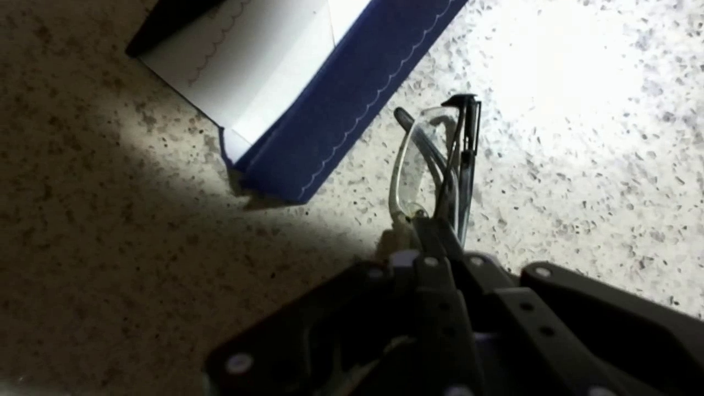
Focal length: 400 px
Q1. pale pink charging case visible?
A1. Nope.

Q2. depth from camera for the spot at (106, 196)
Roughly is fine. Write numbers in words.
A2. Twenty-three centimetres.

Q3. From the camera's point of view, is the open dark blue case at (363, 99) more than 10 centimetres away?
A3. Yep.

